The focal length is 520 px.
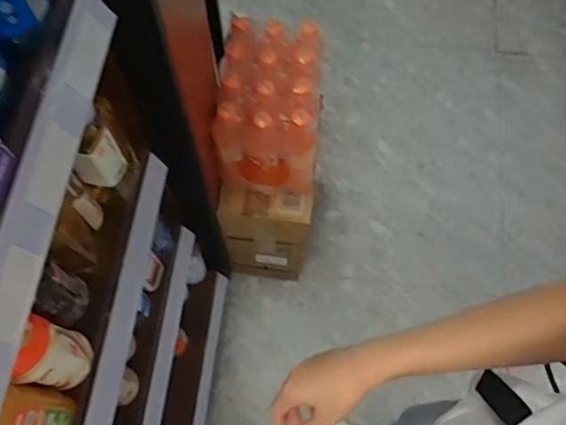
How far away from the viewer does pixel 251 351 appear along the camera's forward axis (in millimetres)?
1411

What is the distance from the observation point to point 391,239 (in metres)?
1.54

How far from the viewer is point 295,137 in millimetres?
877

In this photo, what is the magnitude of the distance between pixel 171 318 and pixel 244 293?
44.0cm

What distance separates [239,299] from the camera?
4.802ft

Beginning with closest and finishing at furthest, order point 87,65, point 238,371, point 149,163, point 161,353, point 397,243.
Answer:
point 87,65, point 149,163, point 161,353, point 238,371, point 397,243

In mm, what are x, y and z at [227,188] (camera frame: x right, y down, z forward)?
(-111, -48, 1037)

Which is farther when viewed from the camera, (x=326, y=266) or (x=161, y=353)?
(x=326, y=266)

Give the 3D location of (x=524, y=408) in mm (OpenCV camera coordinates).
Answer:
(198, 162, 439)

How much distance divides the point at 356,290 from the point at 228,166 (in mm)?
644

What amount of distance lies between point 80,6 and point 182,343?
0.88 metres

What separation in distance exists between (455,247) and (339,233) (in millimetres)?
337

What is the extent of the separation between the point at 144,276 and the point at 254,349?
62.2 centimetres

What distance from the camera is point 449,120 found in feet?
5.67

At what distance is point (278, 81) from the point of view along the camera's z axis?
0.91m

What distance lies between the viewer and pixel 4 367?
13.51 inches

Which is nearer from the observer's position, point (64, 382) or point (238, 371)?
point (64, 382)

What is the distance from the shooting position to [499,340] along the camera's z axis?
1.471 ft

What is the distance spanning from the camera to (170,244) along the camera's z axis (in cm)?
96.8

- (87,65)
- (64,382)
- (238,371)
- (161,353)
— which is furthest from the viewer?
(238,371)

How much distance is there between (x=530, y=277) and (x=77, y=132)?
1446 millimetres

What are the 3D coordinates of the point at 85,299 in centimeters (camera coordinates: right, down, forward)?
(-23.1, 10.2, 59.8)

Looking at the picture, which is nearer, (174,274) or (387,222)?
(174,274)
